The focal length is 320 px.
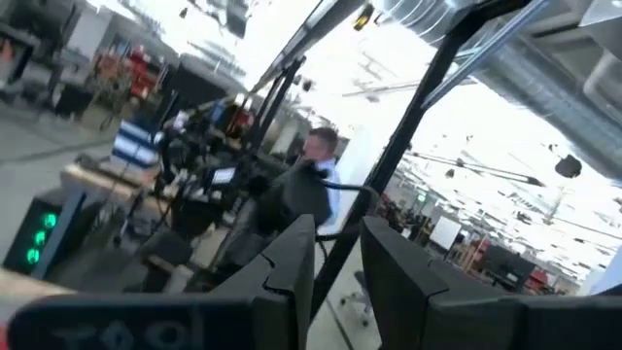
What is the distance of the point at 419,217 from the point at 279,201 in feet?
15.601

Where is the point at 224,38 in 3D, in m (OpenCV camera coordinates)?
(-1.267, -2.004, 4.506)

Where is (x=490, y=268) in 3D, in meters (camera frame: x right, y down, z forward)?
(2.277, 1.171, 4.010)

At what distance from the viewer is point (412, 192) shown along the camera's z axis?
476.1cm

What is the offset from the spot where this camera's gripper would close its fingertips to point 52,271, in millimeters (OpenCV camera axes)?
(-1497, 519, 1669)

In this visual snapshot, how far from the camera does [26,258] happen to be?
1.850 meters

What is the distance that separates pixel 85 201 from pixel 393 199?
402.2cm

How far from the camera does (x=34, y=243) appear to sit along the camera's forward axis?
1.846 metres

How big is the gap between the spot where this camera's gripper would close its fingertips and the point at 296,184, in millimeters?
254

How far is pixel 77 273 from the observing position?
1864 mm

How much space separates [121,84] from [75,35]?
0.832 m

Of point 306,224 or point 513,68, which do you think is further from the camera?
point 513,68

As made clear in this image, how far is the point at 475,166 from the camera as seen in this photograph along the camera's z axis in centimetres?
445.1

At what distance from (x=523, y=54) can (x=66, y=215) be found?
3043 millimetres

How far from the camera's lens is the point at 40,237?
184.2 cm

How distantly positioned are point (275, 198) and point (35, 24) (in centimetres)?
569.9

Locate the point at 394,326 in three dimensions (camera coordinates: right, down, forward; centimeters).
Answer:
(2.0, 3.7, 7.7)

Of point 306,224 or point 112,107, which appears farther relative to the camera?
point 112,107

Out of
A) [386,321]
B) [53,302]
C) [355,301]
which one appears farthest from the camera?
[355,301]

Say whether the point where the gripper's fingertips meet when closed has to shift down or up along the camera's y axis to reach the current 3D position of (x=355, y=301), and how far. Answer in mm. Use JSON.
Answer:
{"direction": "down", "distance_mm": 1645}

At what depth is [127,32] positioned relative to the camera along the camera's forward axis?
14.423 feet

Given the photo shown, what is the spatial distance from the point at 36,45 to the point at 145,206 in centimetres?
438.6

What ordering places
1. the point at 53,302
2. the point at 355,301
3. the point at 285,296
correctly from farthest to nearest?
the point at 355,301
the point at 285,296
the point at 53,302

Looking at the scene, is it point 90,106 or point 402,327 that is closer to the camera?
point 402,327

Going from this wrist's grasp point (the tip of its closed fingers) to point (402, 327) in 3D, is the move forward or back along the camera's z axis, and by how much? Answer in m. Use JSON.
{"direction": "back", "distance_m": 0.037}

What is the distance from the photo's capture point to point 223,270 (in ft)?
1.101

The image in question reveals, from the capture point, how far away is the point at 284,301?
0.182ft
